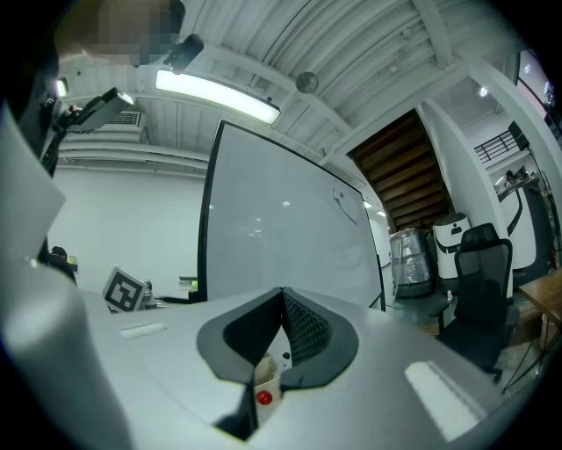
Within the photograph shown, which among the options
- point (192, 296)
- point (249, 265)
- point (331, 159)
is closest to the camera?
point (192, 296)

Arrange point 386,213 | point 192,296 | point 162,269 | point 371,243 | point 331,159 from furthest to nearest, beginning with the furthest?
point 386,213, point 331,159, point 162,269, point 371,243, point 192,296

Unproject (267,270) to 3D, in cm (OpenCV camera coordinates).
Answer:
(-4.3, 14.0, 37.6)

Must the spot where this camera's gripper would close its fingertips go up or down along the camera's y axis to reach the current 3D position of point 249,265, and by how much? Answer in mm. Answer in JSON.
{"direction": "down", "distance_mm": 65}

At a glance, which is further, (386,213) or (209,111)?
(386,213)

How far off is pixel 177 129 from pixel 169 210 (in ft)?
3.668

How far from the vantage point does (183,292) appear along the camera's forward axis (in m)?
1.322

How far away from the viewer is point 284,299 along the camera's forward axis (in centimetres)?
9.8

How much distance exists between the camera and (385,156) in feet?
5.226

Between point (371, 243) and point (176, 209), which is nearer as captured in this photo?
point (371, 243)

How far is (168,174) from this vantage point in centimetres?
161.4

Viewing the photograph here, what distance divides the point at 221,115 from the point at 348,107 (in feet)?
5.203

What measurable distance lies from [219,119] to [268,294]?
6.486 feet

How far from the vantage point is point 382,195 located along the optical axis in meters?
2.160

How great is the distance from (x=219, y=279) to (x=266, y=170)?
40.8cm

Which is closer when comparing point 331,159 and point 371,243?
point 371,243

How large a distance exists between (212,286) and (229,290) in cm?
4.3

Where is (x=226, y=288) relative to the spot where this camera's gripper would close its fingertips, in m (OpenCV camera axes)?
(-0.128, 0.107, 0.183)

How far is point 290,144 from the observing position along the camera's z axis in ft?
6.208

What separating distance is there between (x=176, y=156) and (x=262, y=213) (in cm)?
188.0

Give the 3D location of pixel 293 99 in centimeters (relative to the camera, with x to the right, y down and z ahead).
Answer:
(13.8, -143.6, 121.7)

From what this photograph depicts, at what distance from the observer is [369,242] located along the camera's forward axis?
0.919 metres

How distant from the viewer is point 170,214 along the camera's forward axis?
4.979ft

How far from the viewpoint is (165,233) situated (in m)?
1.421

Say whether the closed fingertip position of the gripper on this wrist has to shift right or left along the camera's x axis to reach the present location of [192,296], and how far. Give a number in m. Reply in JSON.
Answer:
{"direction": "left", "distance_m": 0.188}

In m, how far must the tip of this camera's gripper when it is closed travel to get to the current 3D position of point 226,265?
0.248

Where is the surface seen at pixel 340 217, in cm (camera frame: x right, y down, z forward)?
(33.6, -3.1, 72.6)
